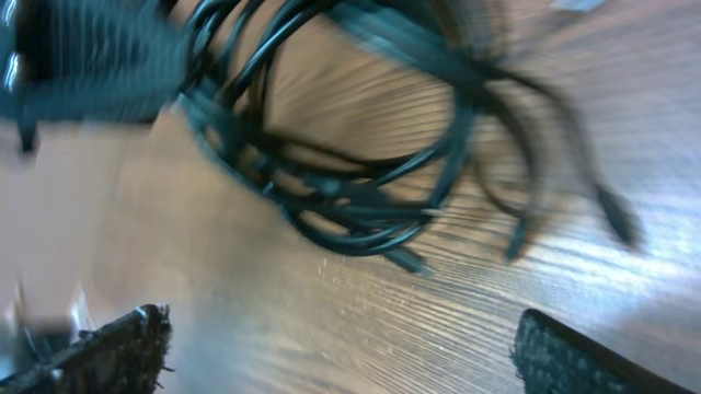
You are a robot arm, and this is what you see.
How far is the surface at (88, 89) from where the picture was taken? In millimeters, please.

approx. 116 mm

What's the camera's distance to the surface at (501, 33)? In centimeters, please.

approx. 26 cm

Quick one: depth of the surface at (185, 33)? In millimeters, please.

approx. 110 mm

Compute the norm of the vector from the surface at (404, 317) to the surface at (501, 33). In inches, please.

approx. 9 in

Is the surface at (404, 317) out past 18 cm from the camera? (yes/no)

yes

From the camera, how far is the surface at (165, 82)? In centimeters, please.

approx. 11 cm

